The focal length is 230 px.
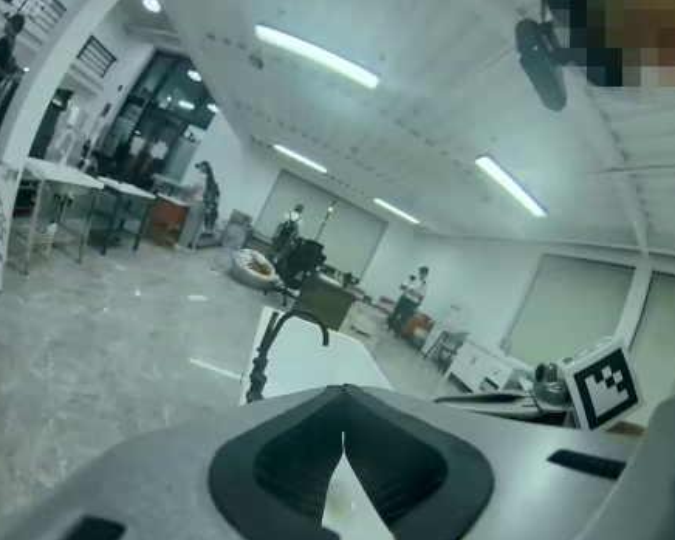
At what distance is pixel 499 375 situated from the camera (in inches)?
103.25

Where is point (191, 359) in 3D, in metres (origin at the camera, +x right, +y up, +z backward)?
(-1.017, -0.628, -1.417)

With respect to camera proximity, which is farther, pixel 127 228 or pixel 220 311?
pixel 127 228

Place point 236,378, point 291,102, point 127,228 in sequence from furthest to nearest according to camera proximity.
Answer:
point 291,102, point 127,228, point 236,378

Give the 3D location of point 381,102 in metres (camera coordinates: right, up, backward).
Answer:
(0.523, 1.965, -2.400)

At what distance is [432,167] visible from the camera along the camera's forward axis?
10.713ft

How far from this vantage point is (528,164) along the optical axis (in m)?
2.105

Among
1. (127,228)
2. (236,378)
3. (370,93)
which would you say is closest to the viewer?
(236,378)

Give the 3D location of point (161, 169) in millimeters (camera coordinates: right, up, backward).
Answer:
(-4499, 2603, -4918)

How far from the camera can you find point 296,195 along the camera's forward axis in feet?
16.782

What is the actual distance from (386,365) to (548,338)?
2.464 metres

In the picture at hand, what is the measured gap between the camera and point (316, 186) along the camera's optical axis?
5.110 metres

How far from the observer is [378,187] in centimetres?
488.1

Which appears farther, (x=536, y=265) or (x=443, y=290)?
(x=443, y=290)

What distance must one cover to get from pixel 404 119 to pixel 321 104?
123.2 centimetres

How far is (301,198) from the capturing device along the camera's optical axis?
5119 millimetres

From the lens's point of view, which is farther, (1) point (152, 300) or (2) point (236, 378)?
(1) point (152, 300)

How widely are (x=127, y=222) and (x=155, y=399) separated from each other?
3093 millimetres

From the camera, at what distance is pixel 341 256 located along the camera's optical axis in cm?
525.3

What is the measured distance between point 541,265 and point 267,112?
5482mm

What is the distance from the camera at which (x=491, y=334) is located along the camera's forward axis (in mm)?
3545

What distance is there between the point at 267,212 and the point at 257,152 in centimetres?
148.6

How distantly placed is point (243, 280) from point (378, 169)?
316.7cm
